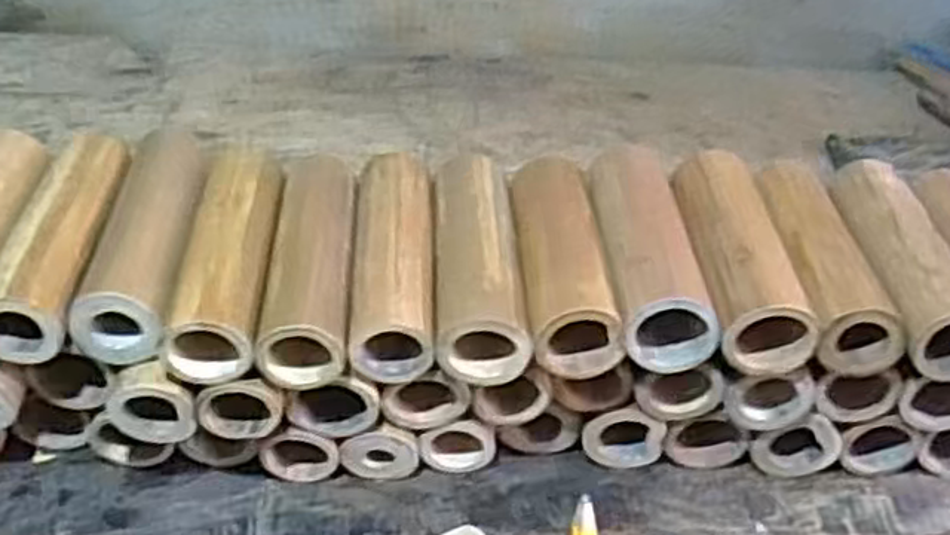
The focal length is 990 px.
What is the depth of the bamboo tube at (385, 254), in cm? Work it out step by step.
Opposite edges: (391, 154), (390, 384)
True span ≈ 15.2 cm
Apparent span = √((391 - 390)² + (384 - 154)²) = 230 px
Depth = focal length · true span / apparent span = 990 · 15.2 / 230 = 65.4 cm
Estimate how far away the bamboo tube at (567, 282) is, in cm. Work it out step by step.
Opposite edges: (549, 157), (585, 378)
True span ≈ 14.8 cm
Apparent span = √((585 - 549)² + (378 - 157)²) = 224 px
Depth = focal length · true span / apparent span = 990 · 14.8 / 224 = 65.4 cm
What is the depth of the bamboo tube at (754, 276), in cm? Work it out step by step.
Opposite edges: (714, 149), (781, 374)
True span ≈ 15.6 cm
Apparent span = √((781 - 714)² + (374 - 149)²) = 235 px
Depth = focal length · true span / apparent span = 990 · 15.6 / 235 = 65.7 cm
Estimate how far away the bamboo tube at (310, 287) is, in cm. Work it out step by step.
Opposite edges: (312, 157), (298, 390)
True span ≈ 15.3 cm
Apparent span = √((312 - 298)² + (390 - 157)²) = 233 px
Depth = focal length · true span / apparent span = 990 · 15.3 / 233 = 65.0 cm
